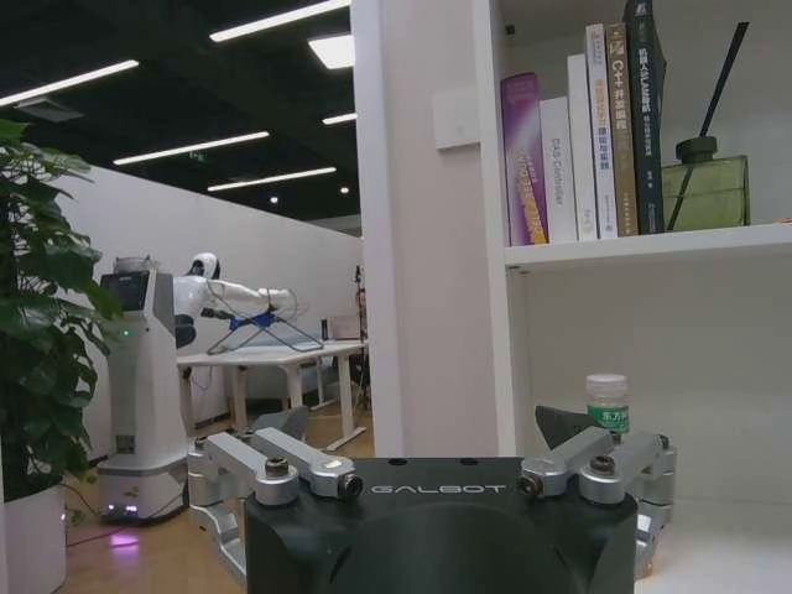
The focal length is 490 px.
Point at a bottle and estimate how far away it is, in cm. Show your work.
Pixel: (606, 389)
Opposite edges: (588, 407), (628, 406)
Size in the image = √((628 − 588)² + (407 − 406)²) = 40 px
Physical size ≈ 3.9 cm
Distance from the camera = focal length × physical size ÷ size in the image = 490 × 3.9 ÷ 40 = 47.8 cm
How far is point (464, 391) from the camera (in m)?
0.769
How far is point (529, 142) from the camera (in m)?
0.553
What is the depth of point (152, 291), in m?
2.439
